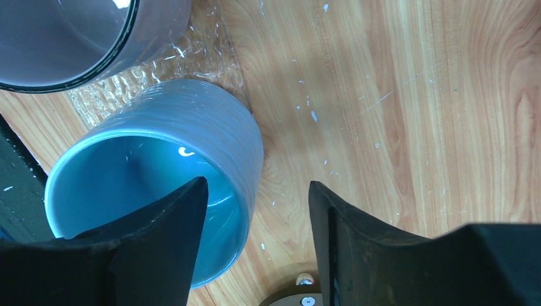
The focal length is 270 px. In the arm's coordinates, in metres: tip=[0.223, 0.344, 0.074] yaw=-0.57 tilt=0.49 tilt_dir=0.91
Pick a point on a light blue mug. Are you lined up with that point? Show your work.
Light blue mug: pixel (159, 159)
Spot straight below the gripper: (256, 184)
Error right in the image: about -0.070 m
Error up in the image: about -0.006 m, after correcting for the viewing angle (in raw pixels, the point is above the landing spot)
Image right, in the arm's axes = (cos(yaw), sin(yaw)) = (cos(-0.57), sin(-0.57)) = (0.842, -0.540)
Image up, in the arm's axes = (-sin(yaw), cos(yaw)) = (0.540, 0.842)
Move = error right * image right + error up * image up = -0.070 * (0.842, -0.540) + (-0.006) * (0.540, 0.842) = (-0.062, 0.033) m
New position = tip + move = (0.223, 0.344) + (-0.062, 0.033) = (0.161, 0.377) m
Distance to move = sqrt((-0.062)^2 + 0.033^2) = 0.070 m
Lined up (within 0.02 m)? 0.070 >= 0.02, so no
